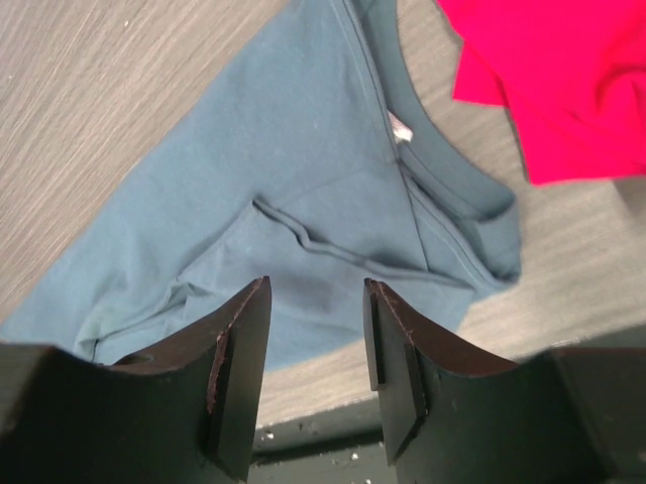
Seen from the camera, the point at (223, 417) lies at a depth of 8.1 cm.
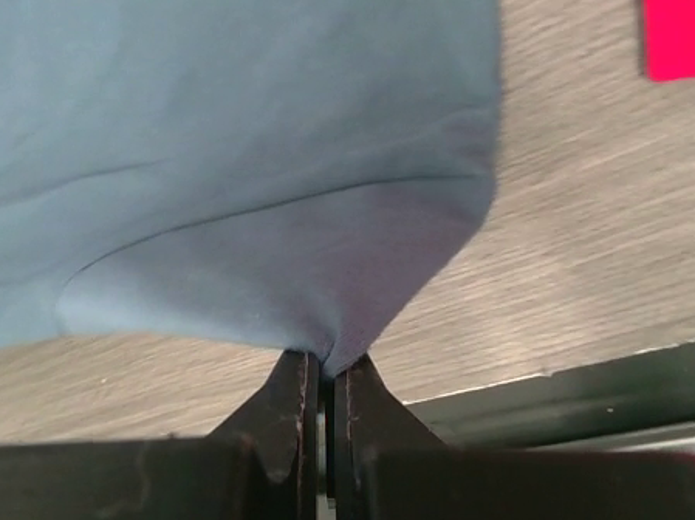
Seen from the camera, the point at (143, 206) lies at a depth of 30.5 cm.
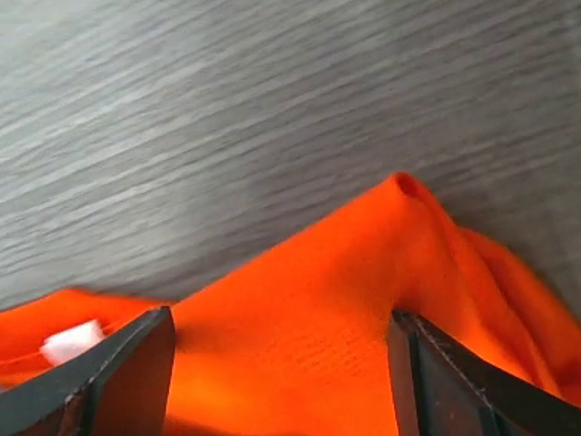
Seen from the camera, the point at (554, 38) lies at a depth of 15.2 cm.
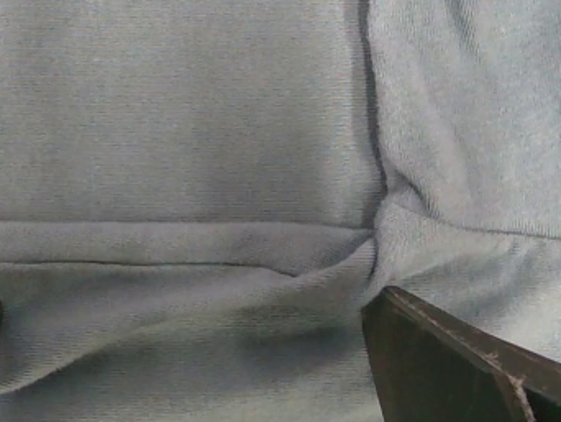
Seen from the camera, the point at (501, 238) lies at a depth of 15.7 cm.
